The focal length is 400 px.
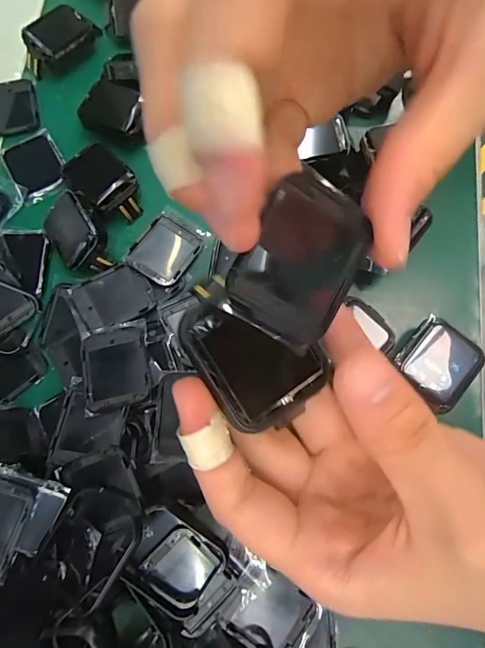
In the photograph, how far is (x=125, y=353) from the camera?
0.672 feet

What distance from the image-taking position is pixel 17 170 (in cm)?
24.4

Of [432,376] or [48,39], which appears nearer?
[432,376]

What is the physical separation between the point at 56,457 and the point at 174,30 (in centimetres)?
17.9

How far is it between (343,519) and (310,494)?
0.48 inches

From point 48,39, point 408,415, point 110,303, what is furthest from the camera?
point 48,39

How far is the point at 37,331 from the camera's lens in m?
0.22

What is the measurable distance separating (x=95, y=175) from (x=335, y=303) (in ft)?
0.59

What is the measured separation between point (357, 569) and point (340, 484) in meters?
0.03

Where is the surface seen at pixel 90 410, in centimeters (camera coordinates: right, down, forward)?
(-7.5, 4.2, 19.6)

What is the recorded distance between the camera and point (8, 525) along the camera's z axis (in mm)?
165

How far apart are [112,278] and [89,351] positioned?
45mm

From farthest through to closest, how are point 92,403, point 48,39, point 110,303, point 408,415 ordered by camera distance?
point 48,39 → point 110,303 → point 92,403 → point 408,415

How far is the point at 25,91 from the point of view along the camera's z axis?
0.859 feet

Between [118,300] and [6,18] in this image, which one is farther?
[6,18]

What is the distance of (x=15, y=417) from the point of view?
0.657 feet

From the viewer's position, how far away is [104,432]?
7.65 inches

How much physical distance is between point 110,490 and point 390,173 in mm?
171

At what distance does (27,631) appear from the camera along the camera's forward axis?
0.560ft

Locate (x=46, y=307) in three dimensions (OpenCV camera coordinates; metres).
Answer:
(-0.111, -0.009, 0.225)

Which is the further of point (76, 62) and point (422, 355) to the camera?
point (76, 62)

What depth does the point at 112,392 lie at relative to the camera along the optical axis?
198 mm

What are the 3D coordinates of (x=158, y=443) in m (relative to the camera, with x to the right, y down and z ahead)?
(-0.040, 0.057, 0.191)
